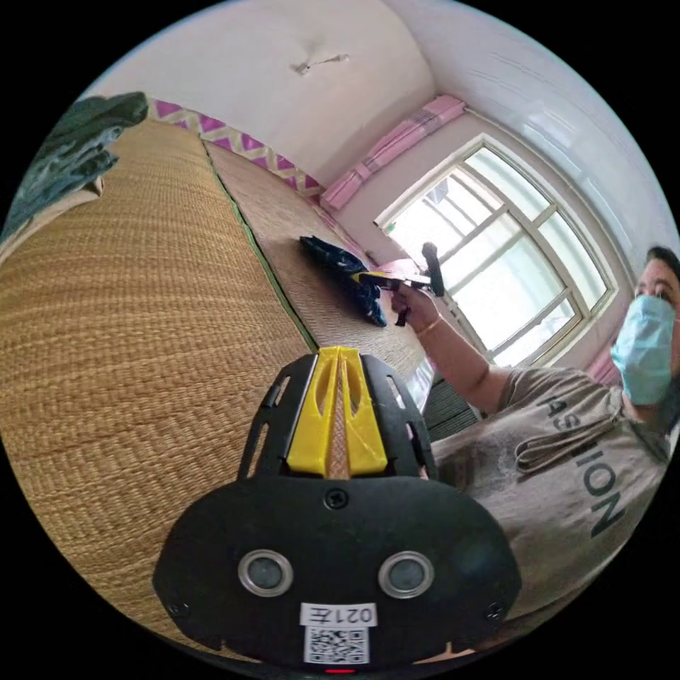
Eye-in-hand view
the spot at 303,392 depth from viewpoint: 0.09 m
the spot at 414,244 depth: 1.85 m
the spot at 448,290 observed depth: 1.80 m
